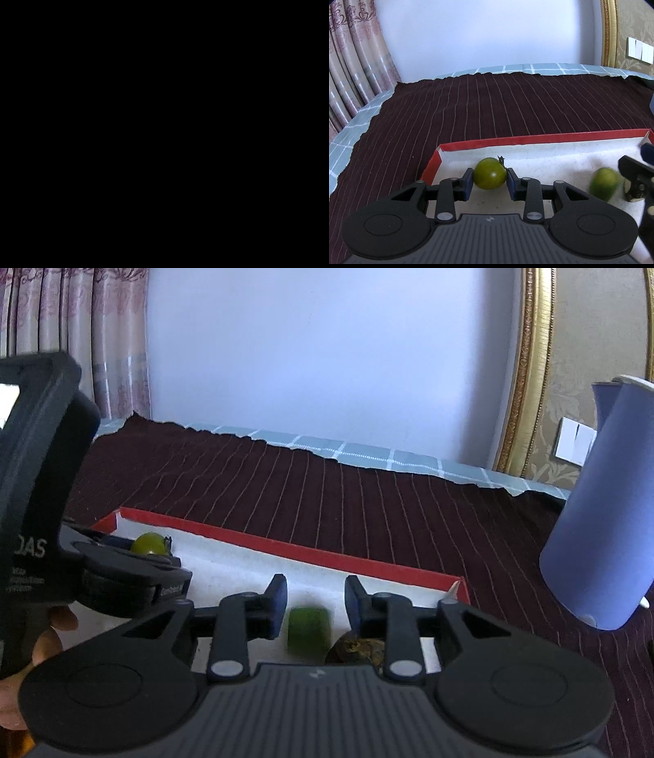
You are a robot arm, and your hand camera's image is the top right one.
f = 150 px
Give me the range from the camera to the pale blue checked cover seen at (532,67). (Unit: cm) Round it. I'd say 42 centimetres.
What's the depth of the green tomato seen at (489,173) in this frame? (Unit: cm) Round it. That's 13 centimetres.
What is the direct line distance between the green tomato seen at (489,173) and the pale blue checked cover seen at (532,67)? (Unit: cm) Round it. It comes to 40 centimetres.
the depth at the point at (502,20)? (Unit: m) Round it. 0.55 metres, roughly.
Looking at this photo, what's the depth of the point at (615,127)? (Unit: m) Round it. Depth: 0.19 metres.
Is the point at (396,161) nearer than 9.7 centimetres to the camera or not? no
